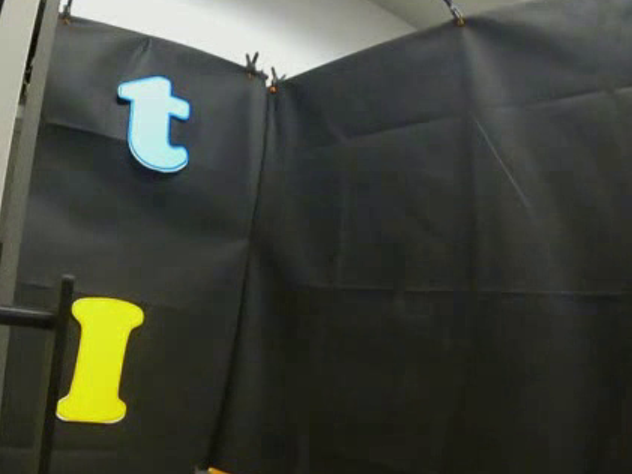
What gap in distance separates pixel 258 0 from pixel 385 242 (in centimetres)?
132.0

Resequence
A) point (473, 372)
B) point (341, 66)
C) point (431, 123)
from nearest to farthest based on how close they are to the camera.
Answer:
point (473, 372)
point (431, 123)
point (341, 66)

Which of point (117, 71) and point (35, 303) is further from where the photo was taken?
point (117, 71)

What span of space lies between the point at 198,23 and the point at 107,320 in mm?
1148

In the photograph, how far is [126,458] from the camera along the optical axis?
952mm

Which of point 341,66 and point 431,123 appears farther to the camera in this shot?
point 341,66

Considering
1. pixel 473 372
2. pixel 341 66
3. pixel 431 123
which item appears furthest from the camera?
pixel 341 66

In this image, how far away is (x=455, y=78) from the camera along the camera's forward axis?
100.6cm

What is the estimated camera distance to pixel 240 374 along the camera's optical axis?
1130mm

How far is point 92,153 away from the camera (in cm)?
99.7

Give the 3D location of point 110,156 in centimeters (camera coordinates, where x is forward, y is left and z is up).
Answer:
(102.8, 46.4, 21.8)

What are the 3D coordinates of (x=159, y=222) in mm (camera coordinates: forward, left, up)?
(1085, 364, 39)

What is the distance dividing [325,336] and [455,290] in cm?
31.6

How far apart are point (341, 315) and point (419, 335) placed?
7.71 inches

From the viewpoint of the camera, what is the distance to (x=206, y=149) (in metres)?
1.22

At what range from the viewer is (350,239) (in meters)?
1.08

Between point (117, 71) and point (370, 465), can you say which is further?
point (117, 71)

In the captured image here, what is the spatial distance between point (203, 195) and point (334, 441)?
2.372 feet

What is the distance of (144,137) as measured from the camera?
1093mm

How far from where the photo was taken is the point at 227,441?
1.07 metres

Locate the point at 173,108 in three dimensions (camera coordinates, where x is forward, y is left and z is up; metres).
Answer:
(1.167, 0.343, 0.378)

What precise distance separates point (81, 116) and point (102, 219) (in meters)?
0.29

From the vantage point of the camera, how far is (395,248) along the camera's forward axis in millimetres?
1001
